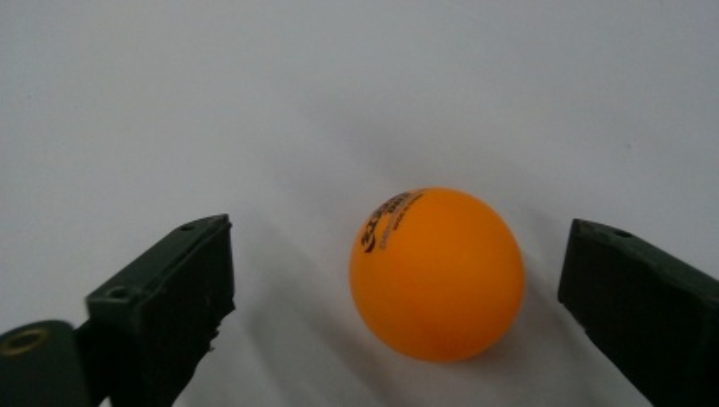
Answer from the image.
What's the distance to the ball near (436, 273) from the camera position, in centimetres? 7.3 centimetres.
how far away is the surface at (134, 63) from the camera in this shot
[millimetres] 155 millimetres.
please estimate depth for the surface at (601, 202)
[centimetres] 11.4 centimetres.
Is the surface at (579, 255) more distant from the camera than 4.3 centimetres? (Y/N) Y.
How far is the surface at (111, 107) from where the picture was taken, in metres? 0.144 metres.
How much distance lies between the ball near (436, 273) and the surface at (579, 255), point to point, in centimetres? 3.3 centimetres.
